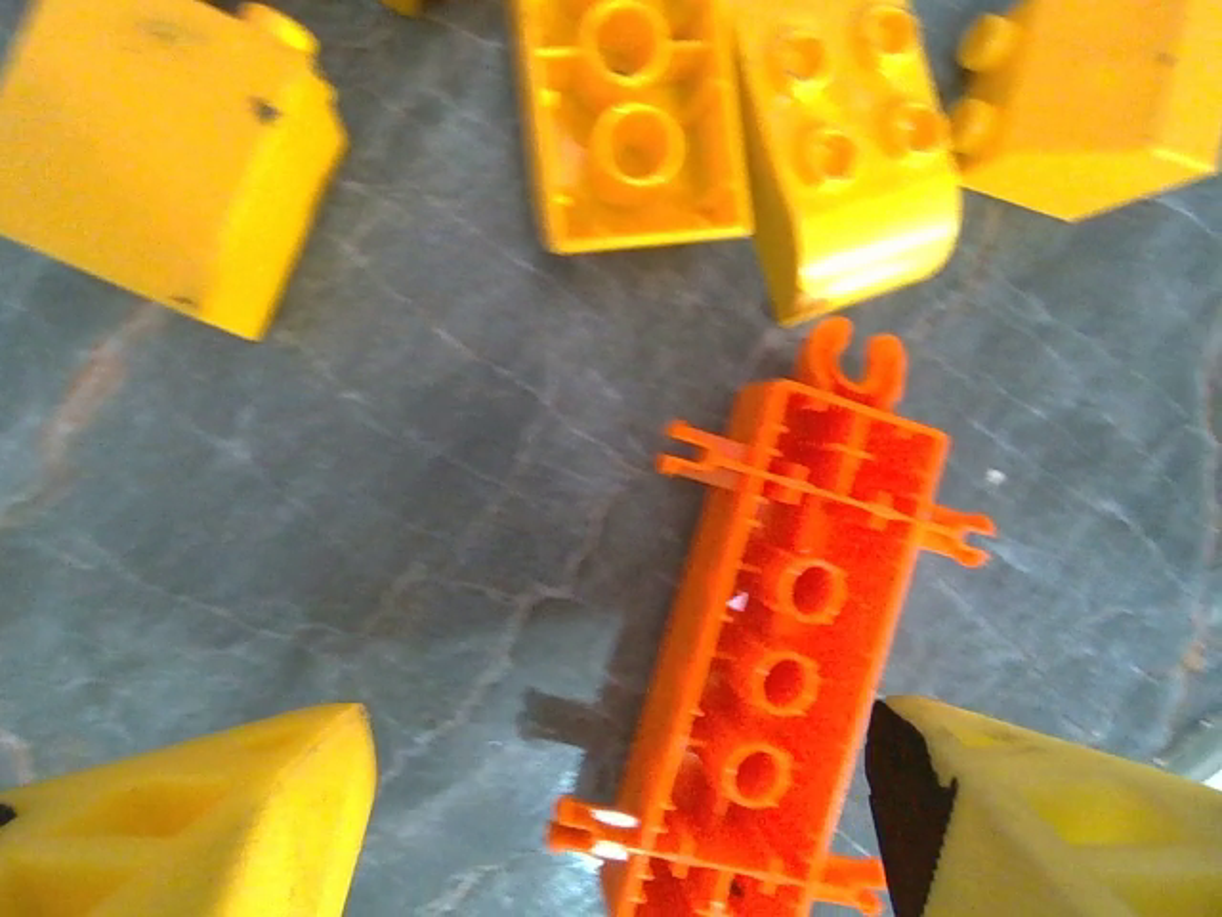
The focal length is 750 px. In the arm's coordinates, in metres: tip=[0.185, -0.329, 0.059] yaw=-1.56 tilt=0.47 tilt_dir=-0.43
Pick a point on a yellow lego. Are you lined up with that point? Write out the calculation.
Yellow lego: pixel (172, 132)
Where the gripper would land: (560, 641)
Offset right in the picture ≈ -0.053 m
Offset up in the picture ≈ 0.078 m
Picture right, in the arm's axes = (cos(yaw), sin(yaw)) = (cos(-1.56), sin(-1.56)) = (0.011, -1.000)
Picture up, in the arm's axes = (-sin(yaw), cos(yaw)) = (1.000, 0.011)
Move = offset right · picture right + offset up · picture up = -0.053 · (0.011, -1.000) + 0.078 · (1.000, 0.011) = (0.077, 0.054) m
New position = tip + move = (0.185, -0.329) + (0.077, 0.054) = (0.262, -0.275) m
Length of the move = √(0.077² + 0.054²) = 0.094 m
Lined up (within 0.02 m)? 0.094 ≥ 0.02, so no
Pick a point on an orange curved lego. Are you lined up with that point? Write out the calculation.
Orange curved lego: pixel (821, 511)
Where the gripper would land: (560, 641)
Offset right in the picture ≈ 0.042 m
Offset up in the picture ≈ 0.025 m
Picture right, in the arm's axes = (cos(yaw), sin(yaw)) = (cos(-1.56), sin(-1.56)) = (0.011, -1.000)
Picture up, in the arm's axes = (-sin(yaw), cos(yaw)) = (1.000, 0.011)
Move = offset right · picture right + offset up · picture up = 0.042 · (0.011, -1.000) + 0.025 · (1.000, 0.011) = (0.025, -0.042) m
New position = tip + move = (0.185, -0.329) + (0.025, -0.042) = (0.210, -0.371) m
Length of the move = √(0.025² + (-0.042)²) = 0.049 m
Lined up (within 0.02 m)? 0.049 ≥ 0.02, so no
